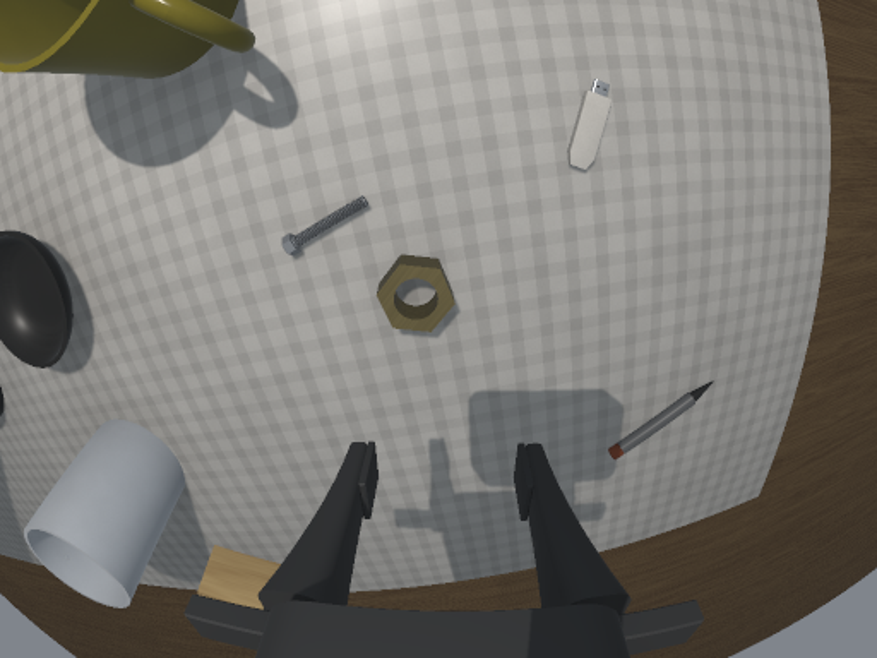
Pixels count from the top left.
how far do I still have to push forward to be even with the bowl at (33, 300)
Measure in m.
0.090 m.
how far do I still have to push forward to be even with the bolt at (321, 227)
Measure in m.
0.101 m.
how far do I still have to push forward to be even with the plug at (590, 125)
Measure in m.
0.109 m.
